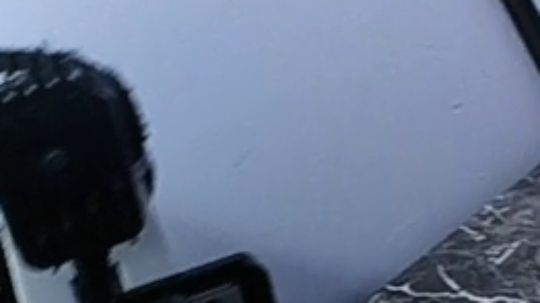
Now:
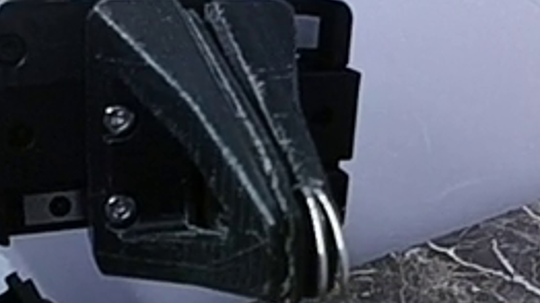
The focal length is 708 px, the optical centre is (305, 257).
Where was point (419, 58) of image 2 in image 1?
[327, 131]
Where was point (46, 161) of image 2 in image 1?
moved
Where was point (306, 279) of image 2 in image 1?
moved
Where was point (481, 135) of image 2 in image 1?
[405, 176]
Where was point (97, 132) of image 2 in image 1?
moved
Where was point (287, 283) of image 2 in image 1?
moved
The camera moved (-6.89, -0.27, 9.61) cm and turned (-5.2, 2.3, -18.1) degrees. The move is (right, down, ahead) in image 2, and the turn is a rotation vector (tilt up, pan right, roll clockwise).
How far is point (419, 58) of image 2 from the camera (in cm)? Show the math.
Match in image 1: (327, 131)
Lens distortion: too large to triangulate
Estimated depth ≈ 72.1 cm
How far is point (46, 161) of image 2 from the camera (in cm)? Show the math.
Match in image 1: it moved, so can't triangulate
Estimated depth ≈ 16.8 cm
